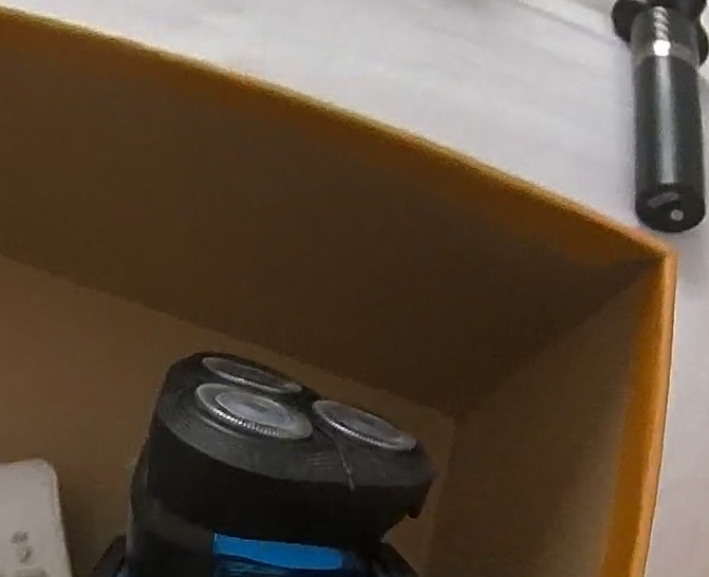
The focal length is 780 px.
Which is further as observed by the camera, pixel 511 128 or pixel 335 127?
pixel 511 128

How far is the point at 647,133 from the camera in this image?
0.312 metres

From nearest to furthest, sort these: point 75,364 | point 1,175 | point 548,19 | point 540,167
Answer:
1. point 1,175
2. point 75,364
3. point 540,167
4. point 548,19

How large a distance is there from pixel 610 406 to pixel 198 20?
0.235 metres

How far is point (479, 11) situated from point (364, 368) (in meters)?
0.207

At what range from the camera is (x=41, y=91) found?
0.480 ft

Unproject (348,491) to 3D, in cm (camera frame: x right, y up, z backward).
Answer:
(-0.1, -2.7, -10.2)

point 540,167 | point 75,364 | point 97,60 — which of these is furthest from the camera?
point 540,167

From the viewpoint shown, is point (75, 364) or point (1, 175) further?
point (75, 364)

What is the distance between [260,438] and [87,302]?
0.135m

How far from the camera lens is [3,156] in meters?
0.171

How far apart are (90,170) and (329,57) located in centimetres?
16.3

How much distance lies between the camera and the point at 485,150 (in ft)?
0.993

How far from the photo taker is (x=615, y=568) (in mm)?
118

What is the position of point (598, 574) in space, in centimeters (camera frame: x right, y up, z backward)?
(4.2, -4.6, -12.2)

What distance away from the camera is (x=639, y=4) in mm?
364

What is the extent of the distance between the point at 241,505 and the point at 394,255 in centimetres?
7.9

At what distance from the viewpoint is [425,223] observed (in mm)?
153

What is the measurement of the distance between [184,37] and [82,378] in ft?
0.505

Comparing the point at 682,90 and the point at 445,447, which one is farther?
the point at 682,90

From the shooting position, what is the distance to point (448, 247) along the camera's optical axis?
0.518 feet

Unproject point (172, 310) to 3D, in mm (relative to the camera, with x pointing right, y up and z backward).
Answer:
(-51, -6, -221)

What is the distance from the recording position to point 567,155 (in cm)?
31.3
